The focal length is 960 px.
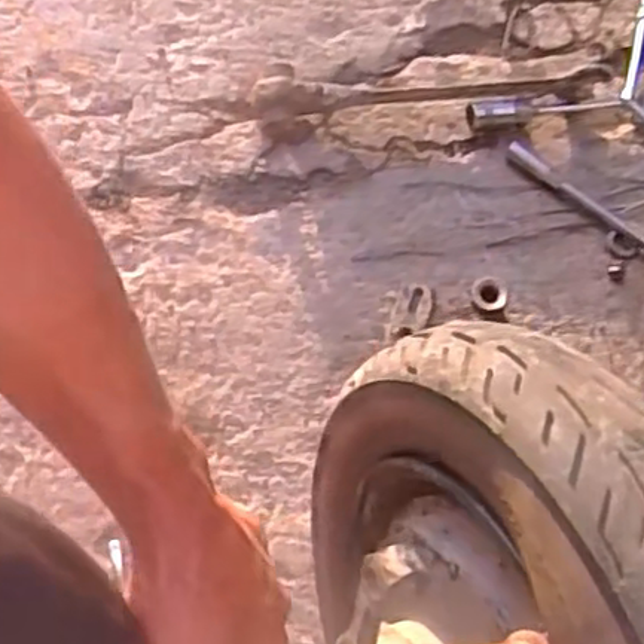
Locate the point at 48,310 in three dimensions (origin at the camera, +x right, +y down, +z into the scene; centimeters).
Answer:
(-9.8, -0.4, 33.9)

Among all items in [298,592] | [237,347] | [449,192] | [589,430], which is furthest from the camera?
[449,192]

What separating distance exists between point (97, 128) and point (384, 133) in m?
0.230

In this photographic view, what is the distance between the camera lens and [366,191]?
76.9cm

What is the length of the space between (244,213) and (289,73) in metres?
0.119

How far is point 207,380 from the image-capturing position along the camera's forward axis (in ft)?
2.261

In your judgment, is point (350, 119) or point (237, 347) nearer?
point (237, 347)

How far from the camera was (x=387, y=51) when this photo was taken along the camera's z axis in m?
0.821

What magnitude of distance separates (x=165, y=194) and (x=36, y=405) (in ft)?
1.325

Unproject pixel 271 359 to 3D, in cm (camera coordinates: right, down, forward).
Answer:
(-3.7, 2.7, 69.6)

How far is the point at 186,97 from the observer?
78.7 centimetres

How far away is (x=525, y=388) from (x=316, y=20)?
1.849ft

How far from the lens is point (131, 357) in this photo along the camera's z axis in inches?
14.83

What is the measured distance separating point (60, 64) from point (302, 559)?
447 millimetres

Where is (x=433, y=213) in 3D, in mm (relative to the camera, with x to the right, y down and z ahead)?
(86, -84, 763)

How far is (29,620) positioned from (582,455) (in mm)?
239

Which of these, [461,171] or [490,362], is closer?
[490,362]

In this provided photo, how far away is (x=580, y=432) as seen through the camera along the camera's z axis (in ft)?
1.074

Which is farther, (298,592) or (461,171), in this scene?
(461,171)

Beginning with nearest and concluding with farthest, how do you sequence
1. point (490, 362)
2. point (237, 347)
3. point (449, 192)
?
point (490, 362) → point (237, 347) → point (449, 192)

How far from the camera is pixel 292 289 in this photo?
0.725 metres

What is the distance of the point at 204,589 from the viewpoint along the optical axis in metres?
0.416

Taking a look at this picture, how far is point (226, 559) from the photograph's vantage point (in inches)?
16.88
